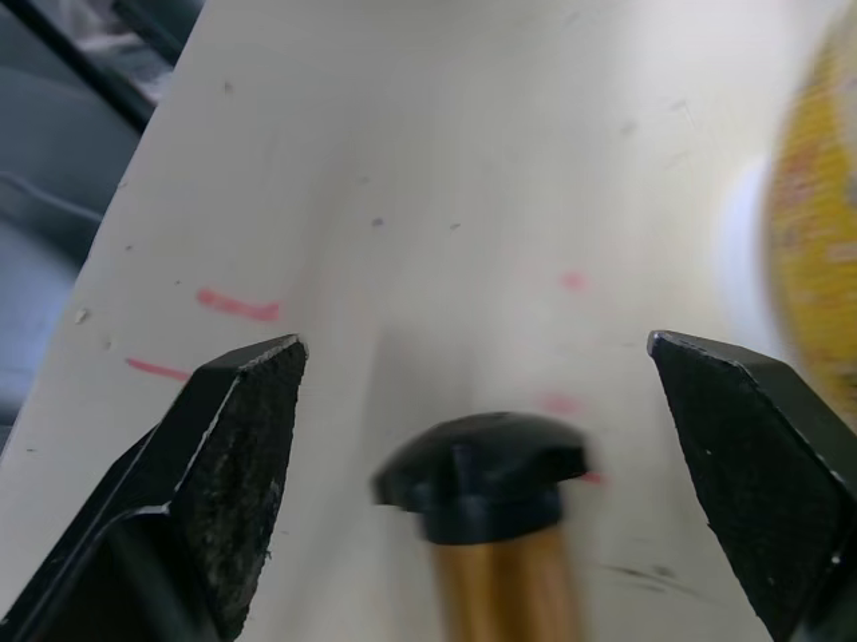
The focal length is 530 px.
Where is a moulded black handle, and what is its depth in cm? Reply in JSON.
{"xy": [480, 475], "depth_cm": 10.1}
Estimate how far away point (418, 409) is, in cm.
13.2
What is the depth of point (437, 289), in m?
0.142
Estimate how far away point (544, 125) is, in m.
0.162
